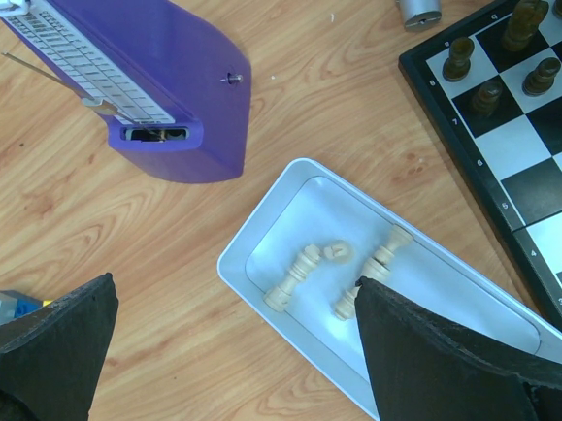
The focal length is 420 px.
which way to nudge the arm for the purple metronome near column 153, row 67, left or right Left, as far as I can tell.
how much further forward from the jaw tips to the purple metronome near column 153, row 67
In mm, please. 146 millimetres from the fingertips.
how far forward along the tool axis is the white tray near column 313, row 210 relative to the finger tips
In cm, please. 13.5 centimetres forward.
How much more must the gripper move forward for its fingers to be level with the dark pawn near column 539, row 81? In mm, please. 150 millimetres.
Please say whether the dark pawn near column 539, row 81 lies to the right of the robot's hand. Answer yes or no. Yes
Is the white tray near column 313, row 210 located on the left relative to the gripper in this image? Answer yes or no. No
